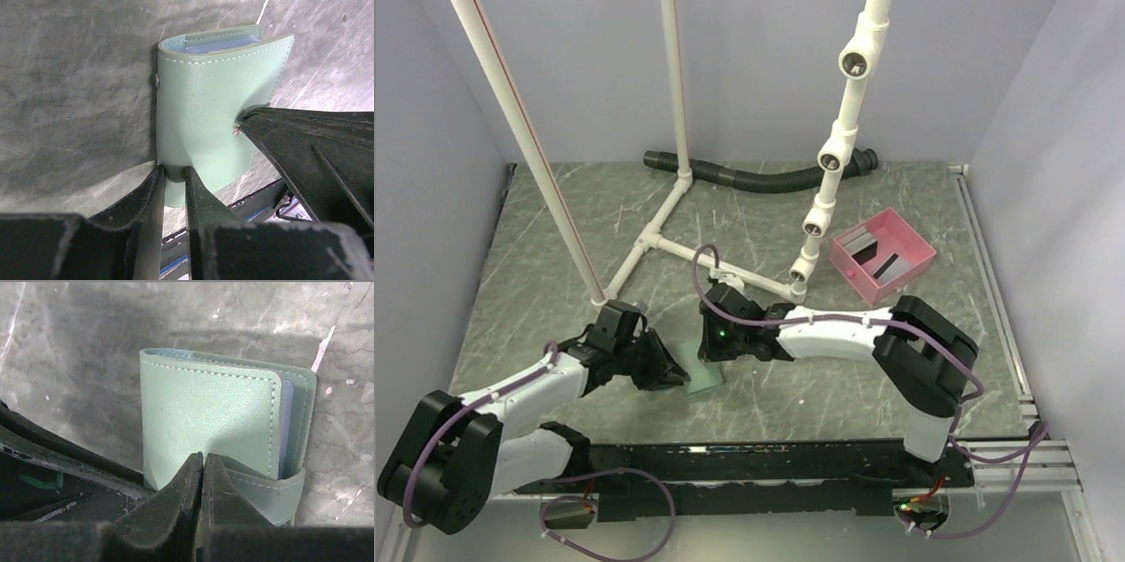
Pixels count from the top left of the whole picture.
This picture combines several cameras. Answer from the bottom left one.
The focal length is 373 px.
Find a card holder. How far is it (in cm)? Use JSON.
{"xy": [209, 408], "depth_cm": 14.7}
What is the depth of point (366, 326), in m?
0.138
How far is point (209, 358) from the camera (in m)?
0.166
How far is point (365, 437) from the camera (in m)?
0.150
